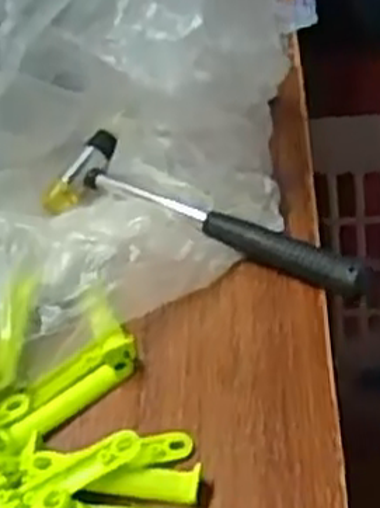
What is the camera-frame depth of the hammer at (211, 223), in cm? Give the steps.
Opposite edges: (53, 184), (368, 274)
Real size parallel to the image plane ≈ 18.7 cm
Size in pixels = √((368 - 53)² + (274 - 184)²) = 328 px
Focal length ≈ 950 px
Distance from the camera = focal length × real size / size in pixels = 950 × 18.7 / 328 = 54.2 cm
